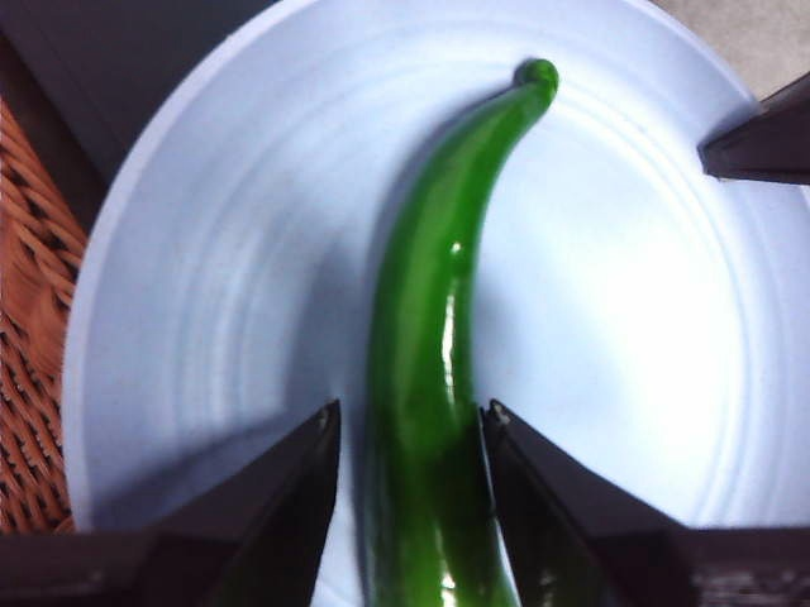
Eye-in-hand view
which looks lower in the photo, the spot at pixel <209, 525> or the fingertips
the spot at pixel <209, 525>
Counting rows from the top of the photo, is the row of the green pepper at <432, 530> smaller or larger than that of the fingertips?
larger
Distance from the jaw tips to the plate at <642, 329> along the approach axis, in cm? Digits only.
5.4
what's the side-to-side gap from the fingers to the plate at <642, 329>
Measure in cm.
right by 7.2
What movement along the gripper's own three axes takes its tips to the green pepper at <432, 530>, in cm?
right by 0.4, then down by 1.4, then back by 2.0
